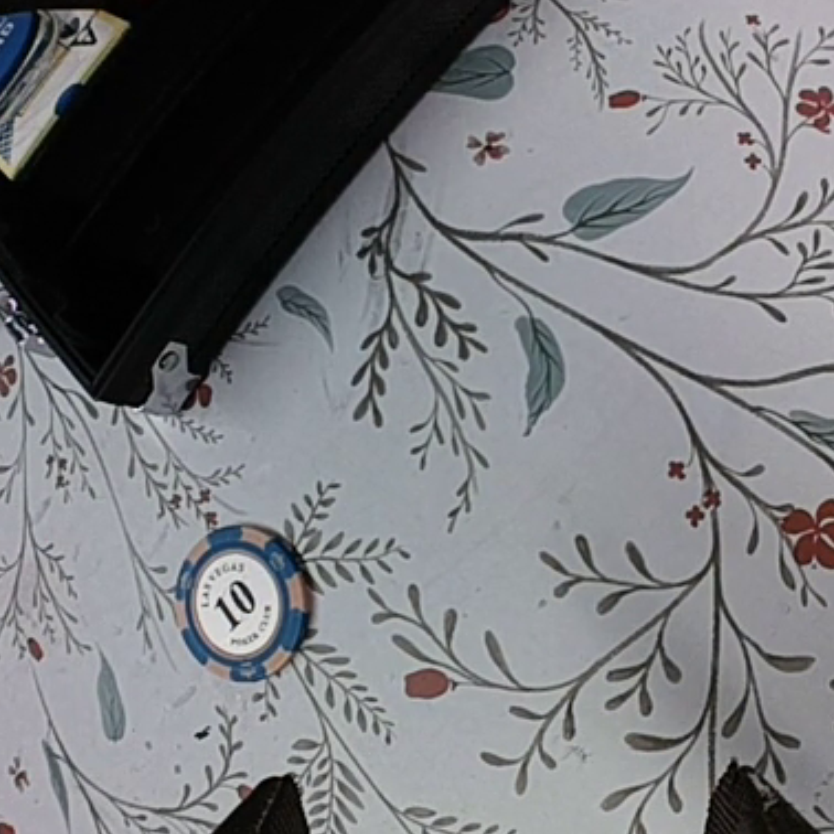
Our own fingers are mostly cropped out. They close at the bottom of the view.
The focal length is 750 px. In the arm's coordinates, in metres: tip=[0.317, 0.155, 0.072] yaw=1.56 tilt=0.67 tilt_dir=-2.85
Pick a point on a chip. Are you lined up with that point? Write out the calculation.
Chip: at (241, 587)
Where the gripper would land, going straight down: (577, 722)
Offset right in the image ≈ -0.082 m
Offset up in the image ≈ 0.030 m
Image right, in the arm's axes = (cos(yaw), sin(yaw)) = (cos(1.56), sin(1.56)) = (0.011, 1.000)
Image up, in the arm's axes = (-sin(yaw), cos(yaw)) = (-1.000, 0.011)
Move = offset right × image right + offset up × image up = -0.082 × (0.011, 1.000) + 0.030 × (-1.000, 0.011) = (-0.031, -0.082) m
New position = tip + move = (0.317, 0.155) + (-0.031, -0.082) = (0.286, 0.073) m
Length of the move = √((-0.031)² + (-0.082)²) = 0.088 m
Lined up (within 0.02 m)? 0.088 ≥ 0.02, so no
